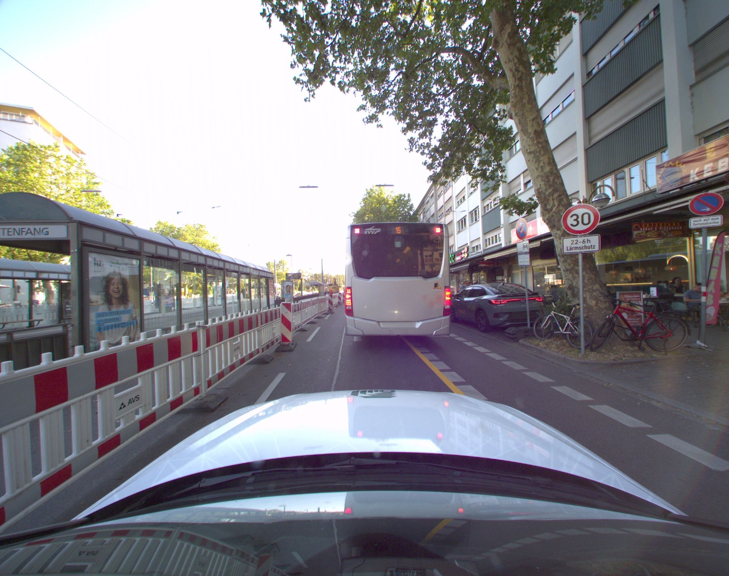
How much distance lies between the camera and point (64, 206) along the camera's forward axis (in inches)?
185

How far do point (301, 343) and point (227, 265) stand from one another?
508cm

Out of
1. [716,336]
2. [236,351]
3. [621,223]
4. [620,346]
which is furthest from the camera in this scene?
[621,223]

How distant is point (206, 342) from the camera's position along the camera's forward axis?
3698 mm

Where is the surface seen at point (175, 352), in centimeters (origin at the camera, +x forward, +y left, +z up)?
(314, 224, -75)

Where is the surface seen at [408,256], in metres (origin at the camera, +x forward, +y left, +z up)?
(6.42, -0.91, 0.69)

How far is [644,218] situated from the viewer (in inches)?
333

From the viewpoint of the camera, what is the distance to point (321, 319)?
13921 mm

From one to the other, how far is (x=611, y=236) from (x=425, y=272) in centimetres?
1000

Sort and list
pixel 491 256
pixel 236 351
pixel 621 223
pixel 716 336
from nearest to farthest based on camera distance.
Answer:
pixel 236 351 → pixel 716 336 → pixel 621 223 → pixel 491 256

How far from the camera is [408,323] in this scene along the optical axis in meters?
6.34

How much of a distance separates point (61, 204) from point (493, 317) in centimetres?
1019

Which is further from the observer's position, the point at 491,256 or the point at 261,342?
the point at 491,256

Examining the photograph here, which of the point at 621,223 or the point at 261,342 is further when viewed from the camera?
the point at 621,223

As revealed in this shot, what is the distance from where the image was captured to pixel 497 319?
836 centimetres

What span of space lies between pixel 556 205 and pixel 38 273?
19.1 meters

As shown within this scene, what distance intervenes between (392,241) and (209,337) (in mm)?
4152

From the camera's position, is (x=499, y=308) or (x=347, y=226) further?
(x=499, y=308)

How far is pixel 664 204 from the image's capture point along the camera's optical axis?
286 inches

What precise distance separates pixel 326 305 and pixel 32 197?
12699 millimetres

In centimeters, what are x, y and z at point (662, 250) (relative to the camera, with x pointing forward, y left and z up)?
(1442, -1549, 188)

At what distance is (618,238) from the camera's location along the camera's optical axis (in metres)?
10.8

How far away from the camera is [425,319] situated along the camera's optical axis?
6388 mm
